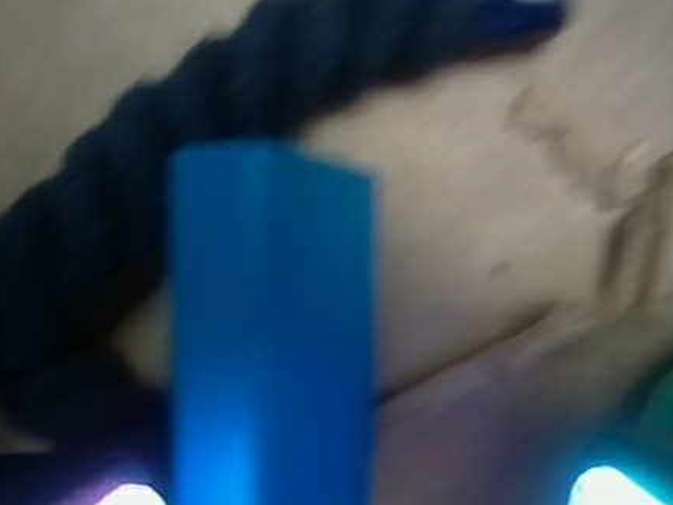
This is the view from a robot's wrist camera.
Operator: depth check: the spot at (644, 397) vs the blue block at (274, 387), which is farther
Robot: That's the spot at (644, 397).
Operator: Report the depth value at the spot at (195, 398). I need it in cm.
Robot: Around 6.0 centimetres.
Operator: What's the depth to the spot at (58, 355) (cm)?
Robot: The camera is 7.9 centimetres from the spot at (58, 355).
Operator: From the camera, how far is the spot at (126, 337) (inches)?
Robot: It's 3.5 inches away.
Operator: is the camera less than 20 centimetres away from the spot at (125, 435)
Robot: yes
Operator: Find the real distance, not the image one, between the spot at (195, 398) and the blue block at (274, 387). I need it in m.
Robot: It comes to 0.010 metres.
